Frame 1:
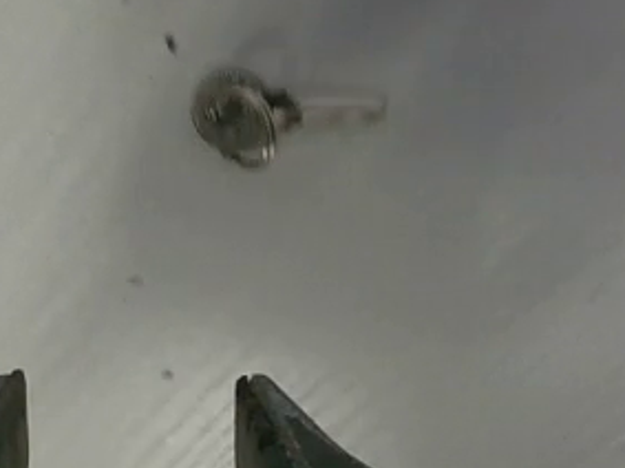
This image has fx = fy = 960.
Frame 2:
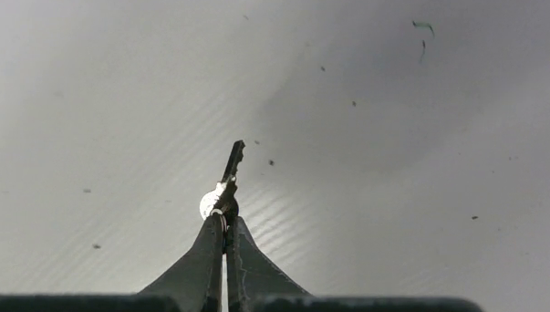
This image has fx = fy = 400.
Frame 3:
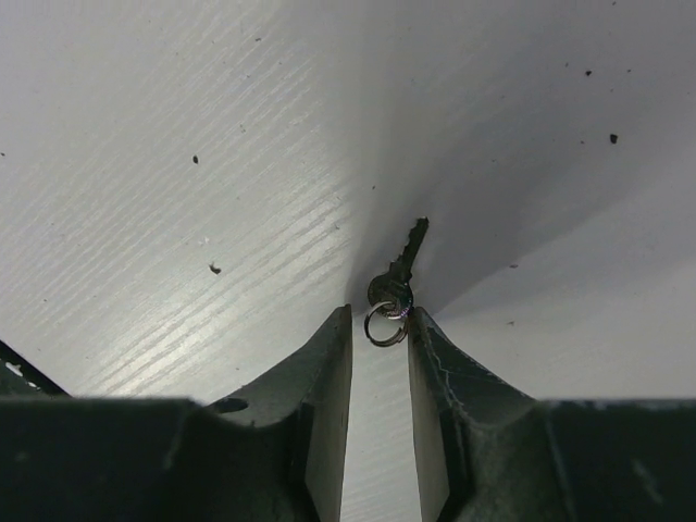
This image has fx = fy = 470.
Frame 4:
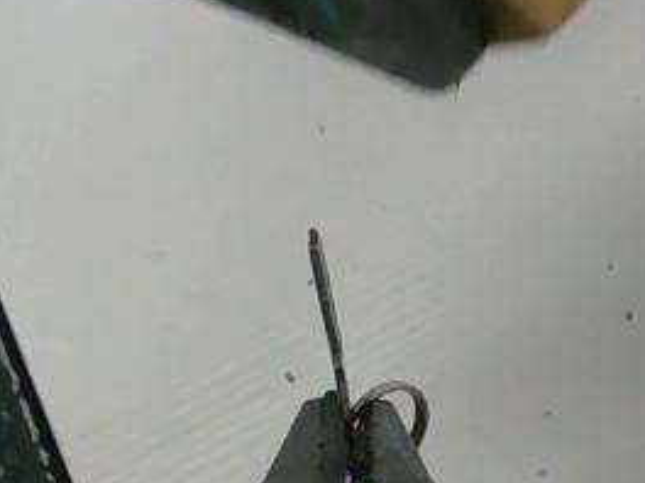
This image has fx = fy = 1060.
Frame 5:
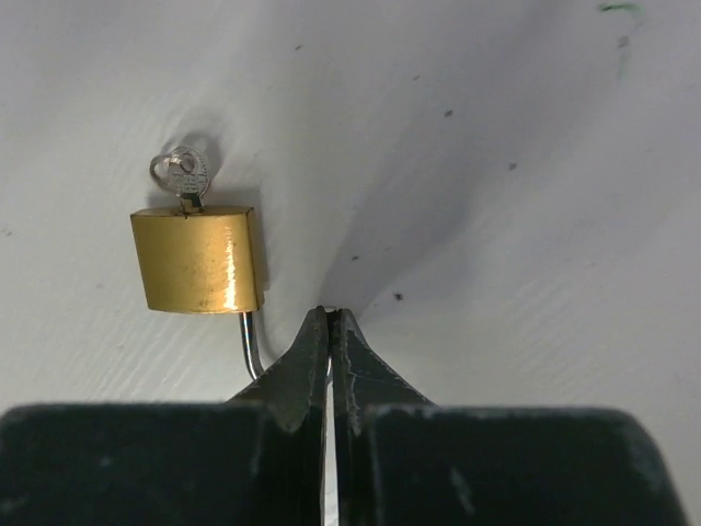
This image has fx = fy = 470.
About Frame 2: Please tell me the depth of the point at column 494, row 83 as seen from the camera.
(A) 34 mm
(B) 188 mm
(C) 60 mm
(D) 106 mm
(B) 188 mm

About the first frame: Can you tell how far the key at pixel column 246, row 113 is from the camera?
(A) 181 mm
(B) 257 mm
(A) 181 mm

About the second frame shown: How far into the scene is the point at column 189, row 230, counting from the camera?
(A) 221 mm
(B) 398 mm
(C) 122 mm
(A) 221 mm

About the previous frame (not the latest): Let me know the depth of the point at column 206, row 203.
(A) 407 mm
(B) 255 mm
(A) 407 mm

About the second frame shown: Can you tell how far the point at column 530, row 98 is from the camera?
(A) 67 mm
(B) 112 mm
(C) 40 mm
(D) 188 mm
(D) 188 mm

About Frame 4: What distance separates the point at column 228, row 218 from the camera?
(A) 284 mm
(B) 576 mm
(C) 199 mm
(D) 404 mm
(D) 404 mm

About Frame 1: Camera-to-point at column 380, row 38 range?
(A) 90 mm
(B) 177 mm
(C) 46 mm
(B) 177 mm

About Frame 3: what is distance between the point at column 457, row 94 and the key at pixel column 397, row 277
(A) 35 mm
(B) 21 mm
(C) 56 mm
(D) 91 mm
(C) 56 mm

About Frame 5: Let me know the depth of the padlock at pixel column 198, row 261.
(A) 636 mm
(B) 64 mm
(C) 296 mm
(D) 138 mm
(D) 138 mm

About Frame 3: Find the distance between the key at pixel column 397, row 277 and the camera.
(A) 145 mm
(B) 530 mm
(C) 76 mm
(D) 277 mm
(A) 145 mm

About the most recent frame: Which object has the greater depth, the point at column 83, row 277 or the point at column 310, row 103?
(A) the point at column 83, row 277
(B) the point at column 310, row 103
(A) the point at column 83, row 277

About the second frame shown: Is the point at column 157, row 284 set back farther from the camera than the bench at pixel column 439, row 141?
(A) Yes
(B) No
(B) No

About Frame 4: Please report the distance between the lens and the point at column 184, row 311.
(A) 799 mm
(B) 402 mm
(B) 402 mm

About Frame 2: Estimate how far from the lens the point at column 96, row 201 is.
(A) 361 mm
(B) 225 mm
(B) 225 mm

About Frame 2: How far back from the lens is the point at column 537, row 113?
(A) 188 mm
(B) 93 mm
(A) 188 mm

